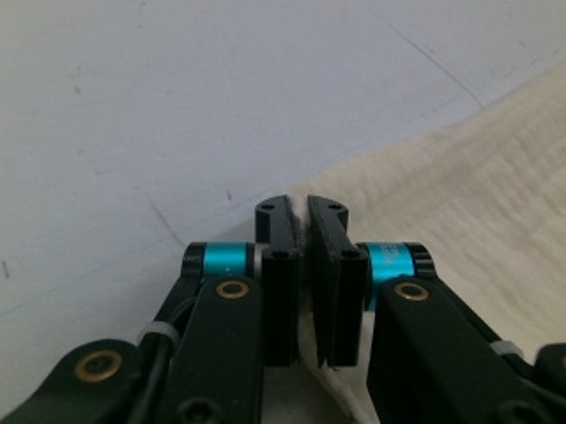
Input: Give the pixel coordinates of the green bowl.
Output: No green bowl in view.
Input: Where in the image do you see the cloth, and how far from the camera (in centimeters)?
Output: (504, 193), 14.7 cm
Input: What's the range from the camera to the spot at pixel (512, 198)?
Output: 14.6 cm.
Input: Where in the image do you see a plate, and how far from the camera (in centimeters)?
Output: No plate in this image.
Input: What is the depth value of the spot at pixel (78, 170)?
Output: 11.9 cm.
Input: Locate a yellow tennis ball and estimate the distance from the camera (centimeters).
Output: Not in this picture.
